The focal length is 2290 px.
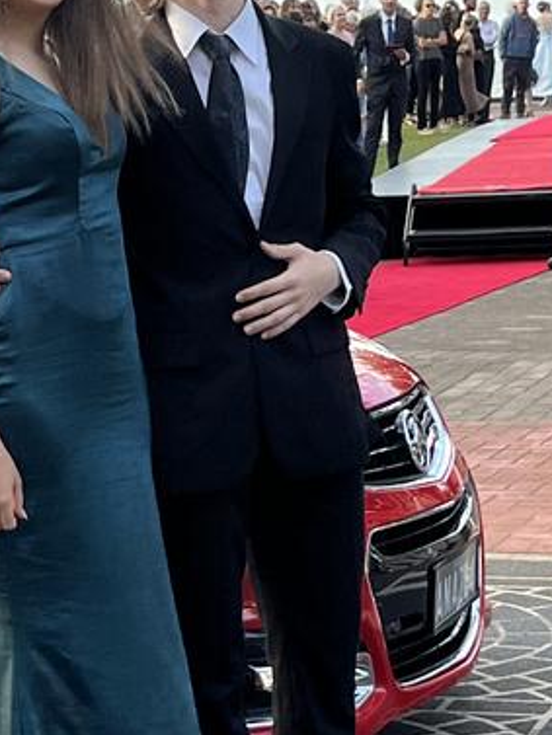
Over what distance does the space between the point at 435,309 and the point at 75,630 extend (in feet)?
37.0

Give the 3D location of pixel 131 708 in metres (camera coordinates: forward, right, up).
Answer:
(4.00, -0.25, -0.60)

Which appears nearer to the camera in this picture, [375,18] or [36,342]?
[36,342]

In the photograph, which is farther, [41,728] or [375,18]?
[375,18]

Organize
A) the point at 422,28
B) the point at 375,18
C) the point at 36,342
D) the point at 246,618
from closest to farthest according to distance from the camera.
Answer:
the point at 36,342 < the point at 246,618 < the point at 375,18 < the point at 422,28

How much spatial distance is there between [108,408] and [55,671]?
0.47 m

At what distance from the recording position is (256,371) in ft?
13.7

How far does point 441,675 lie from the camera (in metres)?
5.25

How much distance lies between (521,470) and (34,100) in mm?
5657

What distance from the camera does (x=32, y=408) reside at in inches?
154

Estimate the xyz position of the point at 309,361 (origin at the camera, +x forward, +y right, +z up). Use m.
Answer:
(4.26, 0.06, 0.01)

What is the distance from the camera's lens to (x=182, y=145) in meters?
4.11

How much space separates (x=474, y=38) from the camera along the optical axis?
37682 mm

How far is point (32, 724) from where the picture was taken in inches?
156

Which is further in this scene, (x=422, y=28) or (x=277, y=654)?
(x=422, y=28)

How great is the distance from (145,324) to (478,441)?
238 inches

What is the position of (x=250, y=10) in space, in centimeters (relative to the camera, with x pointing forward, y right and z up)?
(426, -5, 65)

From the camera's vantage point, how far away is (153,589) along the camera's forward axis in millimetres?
4040

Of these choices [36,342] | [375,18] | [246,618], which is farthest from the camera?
[375,18]

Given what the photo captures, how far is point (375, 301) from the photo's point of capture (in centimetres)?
1585

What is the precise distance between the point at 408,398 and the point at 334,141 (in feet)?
3.82

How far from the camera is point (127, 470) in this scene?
13.2 ft

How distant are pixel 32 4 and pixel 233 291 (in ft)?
2.07
